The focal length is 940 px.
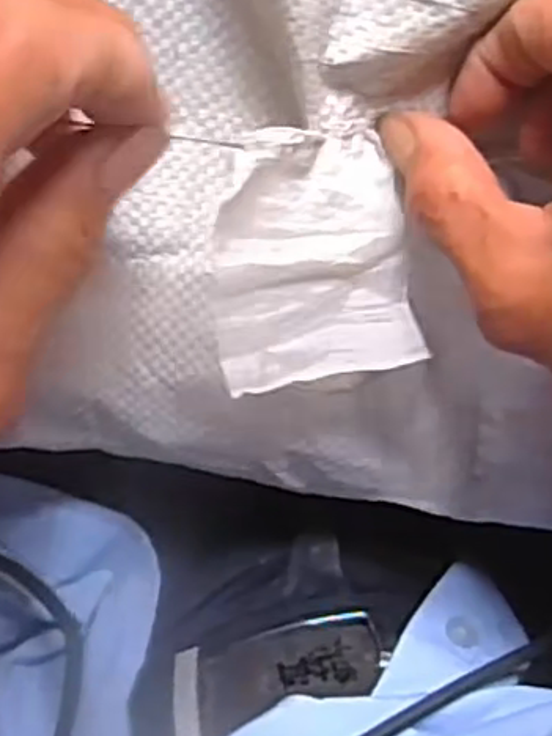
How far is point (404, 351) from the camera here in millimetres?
249

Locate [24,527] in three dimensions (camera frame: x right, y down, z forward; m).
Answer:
(-0.088, 0.055, 0.343)

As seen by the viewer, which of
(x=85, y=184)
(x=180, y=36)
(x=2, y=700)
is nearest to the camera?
(x=85, y=184)

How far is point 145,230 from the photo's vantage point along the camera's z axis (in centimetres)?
25.5

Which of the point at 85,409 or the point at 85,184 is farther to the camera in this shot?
the point at 85,409

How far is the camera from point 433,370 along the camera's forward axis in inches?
11.70

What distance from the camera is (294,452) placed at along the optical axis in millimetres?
287

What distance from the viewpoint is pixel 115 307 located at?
262 millimetres

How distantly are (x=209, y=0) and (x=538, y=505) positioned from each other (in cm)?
18.4

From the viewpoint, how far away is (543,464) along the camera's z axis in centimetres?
29.2

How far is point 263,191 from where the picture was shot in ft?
0.75

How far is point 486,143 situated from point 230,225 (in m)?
0.07

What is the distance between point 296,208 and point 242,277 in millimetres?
24

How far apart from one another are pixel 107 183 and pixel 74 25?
37 millimetres

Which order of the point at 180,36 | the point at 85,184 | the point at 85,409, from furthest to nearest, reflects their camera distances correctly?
the point at 85,409 > the point at 180,36 > the point at 85,184

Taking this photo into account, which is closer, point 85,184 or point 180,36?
point 85,184

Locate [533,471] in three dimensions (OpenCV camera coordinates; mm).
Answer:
(81, 32, 295)

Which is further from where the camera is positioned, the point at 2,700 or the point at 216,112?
the point at 2,700

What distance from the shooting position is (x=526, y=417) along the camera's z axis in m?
0.29

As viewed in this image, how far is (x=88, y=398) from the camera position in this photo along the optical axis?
27.5 centimetres

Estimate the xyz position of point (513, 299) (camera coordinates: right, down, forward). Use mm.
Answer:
(54, -16, 210)

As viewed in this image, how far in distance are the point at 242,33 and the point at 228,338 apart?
3.11 inches

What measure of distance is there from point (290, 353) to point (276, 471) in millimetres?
60
